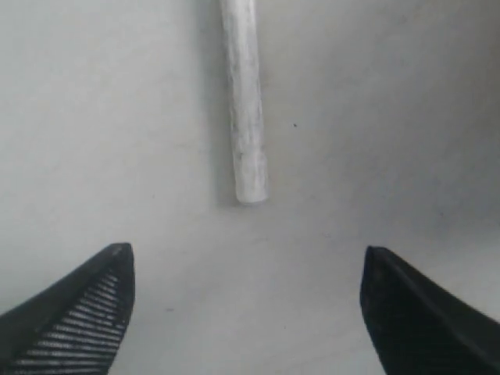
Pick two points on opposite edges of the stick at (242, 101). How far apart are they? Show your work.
Actual span ≈ 1.3 cm
Edge pixels: (230, 102), (261, 100)
Apparent span = √((261 - 230)² + (102 - 100)²) = 31 px
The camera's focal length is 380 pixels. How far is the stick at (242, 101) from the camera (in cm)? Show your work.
Depth = focal length · actual span / apparent span = 380 · 1.3 / 31 = 15.9 cm
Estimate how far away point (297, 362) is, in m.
0.191
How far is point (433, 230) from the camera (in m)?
0.174
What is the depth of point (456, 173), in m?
0.168
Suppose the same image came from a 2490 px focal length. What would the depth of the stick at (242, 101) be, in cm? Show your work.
Depth = focal length · actual span / apparent span = 2490 · 1.3 / 31 = 104.4 cm
